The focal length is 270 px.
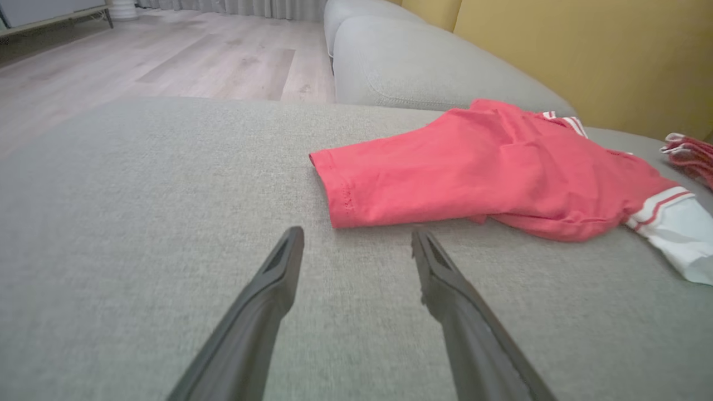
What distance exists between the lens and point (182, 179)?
0.225 m

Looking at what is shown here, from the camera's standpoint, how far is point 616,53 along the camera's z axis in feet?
1.979

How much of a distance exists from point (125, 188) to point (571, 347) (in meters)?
0.338

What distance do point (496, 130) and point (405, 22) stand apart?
3.670 feet

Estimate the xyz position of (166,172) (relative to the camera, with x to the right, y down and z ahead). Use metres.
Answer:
(-0.164, -0.034, 0.230)

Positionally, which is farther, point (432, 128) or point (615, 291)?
point (432, 128)

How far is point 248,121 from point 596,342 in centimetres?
37.1

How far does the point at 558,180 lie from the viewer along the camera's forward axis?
0.262 metres

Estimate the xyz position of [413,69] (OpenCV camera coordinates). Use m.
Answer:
(0.136, -0.342, 0.642)

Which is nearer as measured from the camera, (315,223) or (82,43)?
(315,223)

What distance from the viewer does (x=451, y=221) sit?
218 mm

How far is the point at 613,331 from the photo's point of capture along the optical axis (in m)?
0.171

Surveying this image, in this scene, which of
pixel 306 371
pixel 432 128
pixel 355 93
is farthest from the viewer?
pixel 355 93

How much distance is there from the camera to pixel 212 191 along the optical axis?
21.7cm

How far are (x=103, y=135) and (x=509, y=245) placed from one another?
407 millimetres

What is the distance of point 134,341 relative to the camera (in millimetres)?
138

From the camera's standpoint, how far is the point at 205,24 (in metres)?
2.428

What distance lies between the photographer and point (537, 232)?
212mm

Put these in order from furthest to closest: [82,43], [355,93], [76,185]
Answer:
[82,43], [355,93], [76,185]

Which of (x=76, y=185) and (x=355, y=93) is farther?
(x=355, y=93)

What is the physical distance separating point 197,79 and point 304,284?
64.67 inches

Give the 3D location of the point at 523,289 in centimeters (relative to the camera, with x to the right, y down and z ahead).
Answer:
(11.4, 5.3, 18.3)

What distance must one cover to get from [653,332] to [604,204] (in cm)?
11.2
